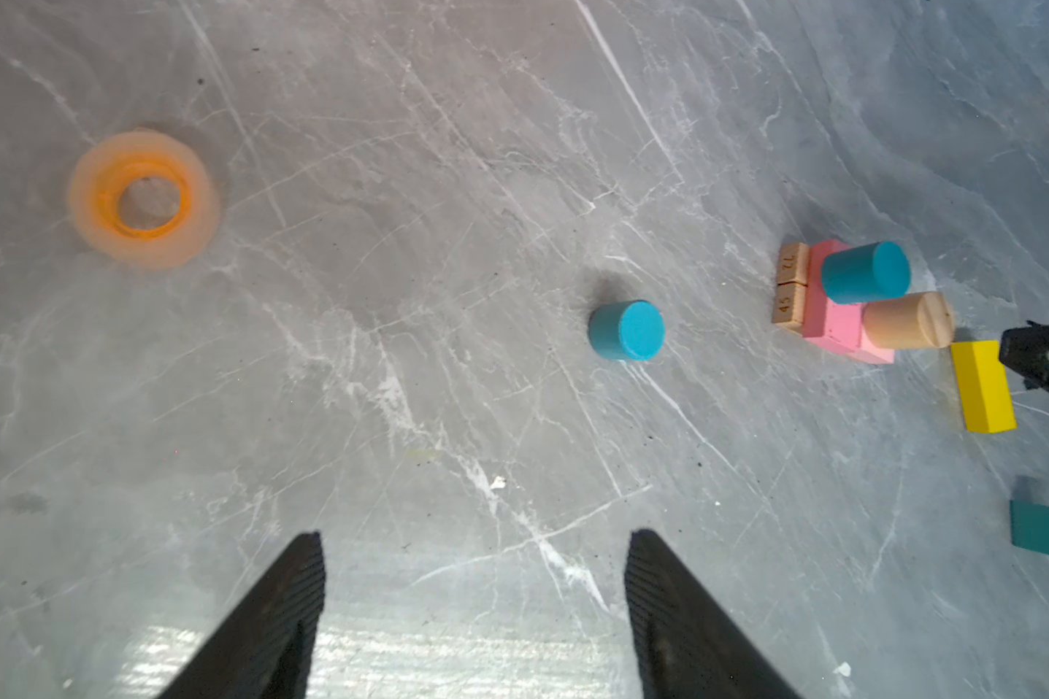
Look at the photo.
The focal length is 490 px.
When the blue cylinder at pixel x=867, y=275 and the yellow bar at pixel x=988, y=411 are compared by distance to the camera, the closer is the blue cylinder.
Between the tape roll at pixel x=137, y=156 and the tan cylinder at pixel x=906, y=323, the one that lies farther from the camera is the tan cylinder.
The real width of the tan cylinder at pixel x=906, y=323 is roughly 3cm.
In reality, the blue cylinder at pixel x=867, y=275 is 3cm wide.
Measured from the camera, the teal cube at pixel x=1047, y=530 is 34cm away.
